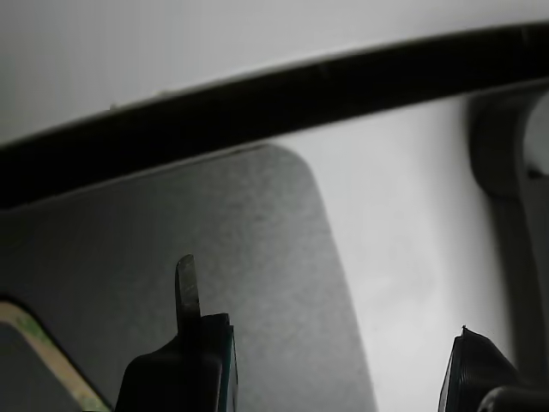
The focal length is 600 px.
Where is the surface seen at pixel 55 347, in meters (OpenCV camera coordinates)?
(-0.105, 0.058, 0.246)

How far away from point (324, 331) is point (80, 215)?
12.2 centimetres

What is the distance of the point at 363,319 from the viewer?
0.270 metres

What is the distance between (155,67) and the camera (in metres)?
0.245

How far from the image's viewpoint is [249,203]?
0.257 m

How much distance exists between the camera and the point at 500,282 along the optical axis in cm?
28.0

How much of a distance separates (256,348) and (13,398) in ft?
0.409

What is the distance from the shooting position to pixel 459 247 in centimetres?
27.4

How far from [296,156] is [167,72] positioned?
68 mm

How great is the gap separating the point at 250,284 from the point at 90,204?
7.9 cm

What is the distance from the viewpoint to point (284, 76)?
25.9 cm

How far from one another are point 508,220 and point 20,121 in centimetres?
23.8

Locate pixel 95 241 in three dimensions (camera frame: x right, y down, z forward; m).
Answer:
(-0.082, 0.010, 0.247)

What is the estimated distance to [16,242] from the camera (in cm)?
24.1

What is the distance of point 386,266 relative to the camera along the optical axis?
0.269 meters

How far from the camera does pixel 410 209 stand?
268mm

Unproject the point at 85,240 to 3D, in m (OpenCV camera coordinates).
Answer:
(-0.087, 0.009, 0.246)
